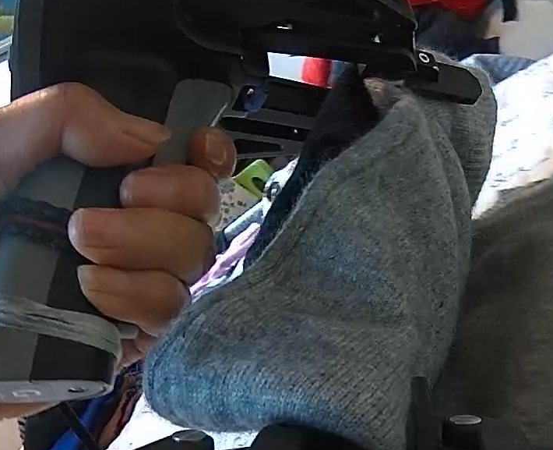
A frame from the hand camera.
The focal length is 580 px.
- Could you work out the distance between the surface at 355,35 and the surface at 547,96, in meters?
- 0.367 meters
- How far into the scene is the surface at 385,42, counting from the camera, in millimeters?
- 184 millimeters
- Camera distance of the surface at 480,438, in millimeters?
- 87 millimeters
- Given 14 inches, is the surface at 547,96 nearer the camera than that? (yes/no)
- No
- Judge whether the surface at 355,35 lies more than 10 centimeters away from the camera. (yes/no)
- Yes
